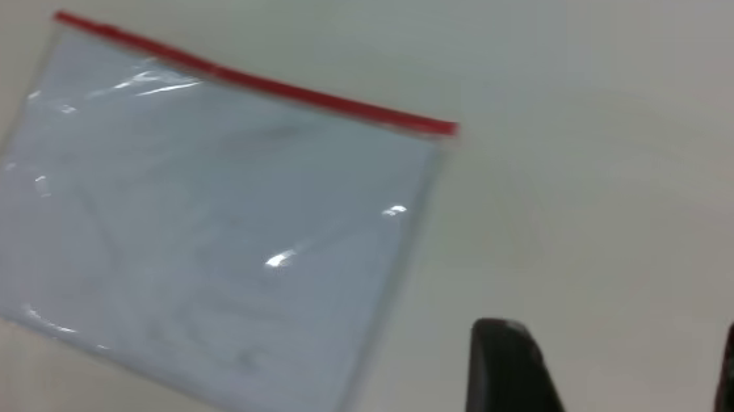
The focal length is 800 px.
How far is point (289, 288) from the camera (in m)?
0.52
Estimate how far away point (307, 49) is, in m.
0.62
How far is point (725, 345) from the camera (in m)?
0.46
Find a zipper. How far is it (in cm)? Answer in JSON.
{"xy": [248, 82], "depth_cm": 60.6}
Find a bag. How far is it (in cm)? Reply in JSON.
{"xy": [210, 242], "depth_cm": 54.1}
